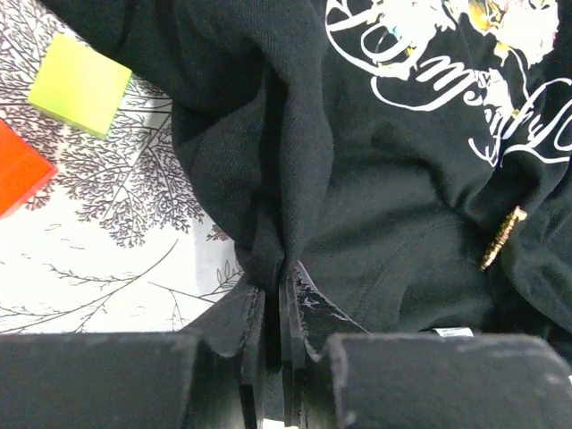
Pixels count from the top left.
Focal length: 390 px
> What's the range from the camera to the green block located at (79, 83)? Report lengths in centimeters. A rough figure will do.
Around 13 centimeters.
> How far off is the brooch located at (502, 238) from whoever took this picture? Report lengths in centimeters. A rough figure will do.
Somewhere near 25 centimeters.
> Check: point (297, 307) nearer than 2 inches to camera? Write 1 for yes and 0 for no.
0
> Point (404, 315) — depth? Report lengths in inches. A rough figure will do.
I'd say 9 inches.
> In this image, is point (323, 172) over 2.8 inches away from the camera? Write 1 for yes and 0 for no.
1
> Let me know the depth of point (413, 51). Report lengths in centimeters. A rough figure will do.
Roughly 22 centimeters from the viewpoint.
